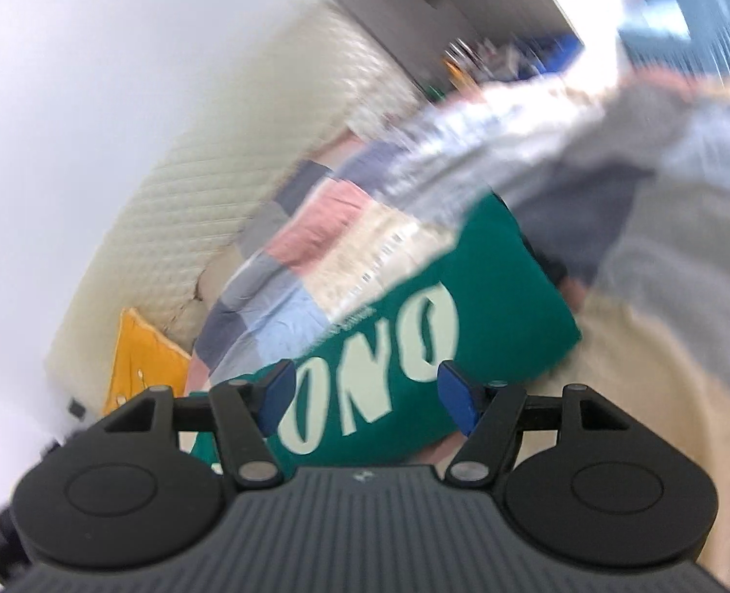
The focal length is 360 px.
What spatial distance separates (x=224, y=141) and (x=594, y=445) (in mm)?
1187

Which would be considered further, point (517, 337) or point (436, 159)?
point (436, 159)

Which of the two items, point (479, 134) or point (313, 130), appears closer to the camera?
point (479, 134)

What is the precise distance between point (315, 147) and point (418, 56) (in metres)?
0.527

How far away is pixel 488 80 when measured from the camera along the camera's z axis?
1014 millimetres

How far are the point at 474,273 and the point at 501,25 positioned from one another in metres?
1.231

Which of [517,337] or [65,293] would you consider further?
[65,293]

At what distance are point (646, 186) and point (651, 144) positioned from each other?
6.9cm

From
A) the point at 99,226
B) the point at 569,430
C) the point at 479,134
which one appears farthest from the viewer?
the point at 99,226

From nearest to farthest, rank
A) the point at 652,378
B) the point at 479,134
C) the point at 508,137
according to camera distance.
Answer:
the point at 652,378, the point at 508,137, the point at 479,134

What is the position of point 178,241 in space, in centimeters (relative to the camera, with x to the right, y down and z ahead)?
(-61.3, -17.7, 105.8)

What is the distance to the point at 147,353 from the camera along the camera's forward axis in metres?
1.029

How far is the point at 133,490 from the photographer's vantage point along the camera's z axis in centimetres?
4.5

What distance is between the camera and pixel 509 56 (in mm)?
911

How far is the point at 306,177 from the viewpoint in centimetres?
105.9

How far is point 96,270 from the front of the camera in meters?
1.013

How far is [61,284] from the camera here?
3.371 feet

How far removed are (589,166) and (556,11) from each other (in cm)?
87.0

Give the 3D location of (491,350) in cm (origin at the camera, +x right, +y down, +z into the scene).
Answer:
(10.4, 4.5, 28.3)

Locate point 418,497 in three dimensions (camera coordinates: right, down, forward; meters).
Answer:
(0.009, 0.033, 0.052)

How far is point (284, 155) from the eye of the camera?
1.059m

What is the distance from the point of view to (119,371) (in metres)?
1.030

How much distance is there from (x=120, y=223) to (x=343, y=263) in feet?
2.703
